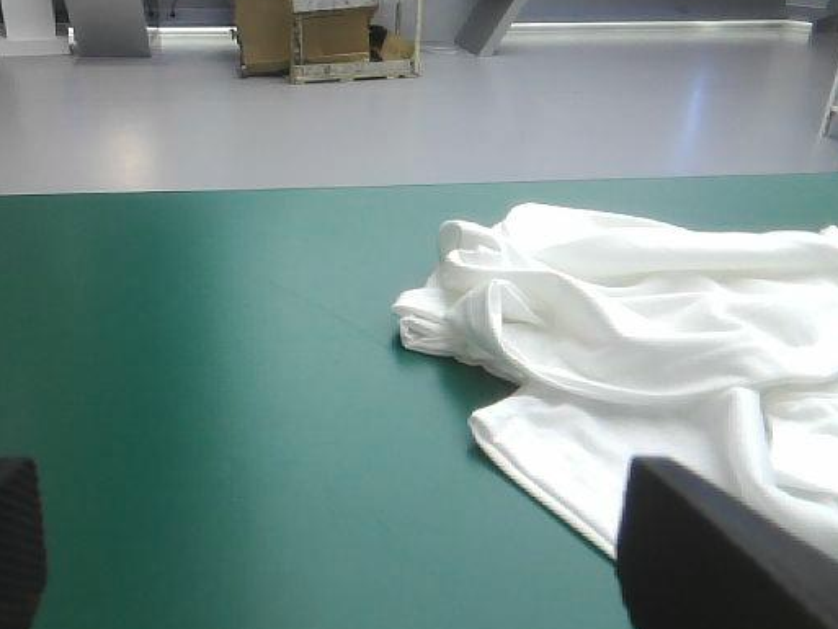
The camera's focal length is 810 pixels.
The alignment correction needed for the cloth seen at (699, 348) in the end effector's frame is 18.5 cm to the right and 9.4 cm down.
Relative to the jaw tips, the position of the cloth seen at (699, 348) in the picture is higher.
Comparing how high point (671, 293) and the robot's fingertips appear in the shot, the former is higher.
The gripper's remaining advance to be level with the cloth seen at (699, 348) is 26.5 cm.
